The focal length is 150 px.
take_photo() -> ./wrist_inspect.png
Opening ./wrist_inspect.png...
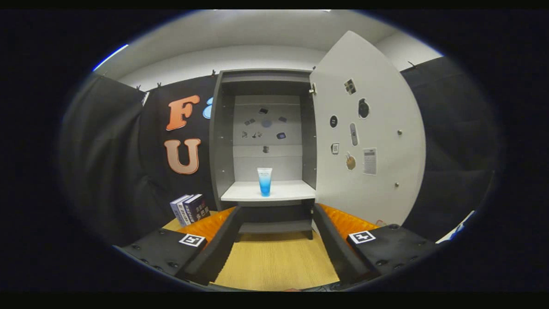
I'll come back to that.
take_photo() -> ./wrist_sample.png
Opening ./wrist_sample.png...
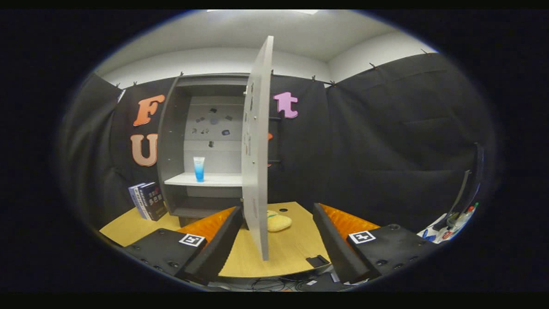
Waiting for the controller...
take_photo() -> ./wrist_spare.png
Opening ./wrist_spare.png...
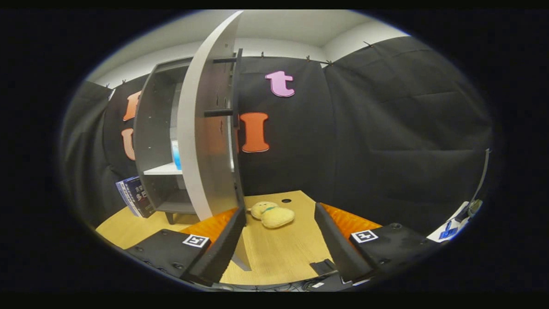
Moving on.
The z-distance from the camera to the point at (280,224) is 53.1 centimetres.
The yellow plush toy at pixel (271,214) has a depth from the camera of 56.0 centimetres.
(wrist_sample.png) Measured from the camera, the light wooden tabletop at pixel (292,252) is 47.9 centimetres away.
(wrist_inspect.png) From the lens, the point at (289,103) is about 82.5 centimetres away.
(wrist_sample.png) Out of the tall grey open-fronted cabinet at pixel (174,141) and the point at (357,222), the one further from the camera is the tall grey open-fronted cabinet at pixel (174,141).
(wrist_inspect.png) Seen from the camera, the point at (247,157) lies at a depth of 81.0 centimetres.
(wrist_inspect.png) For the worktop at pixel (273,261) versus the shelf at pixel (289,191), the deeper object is the shelf.
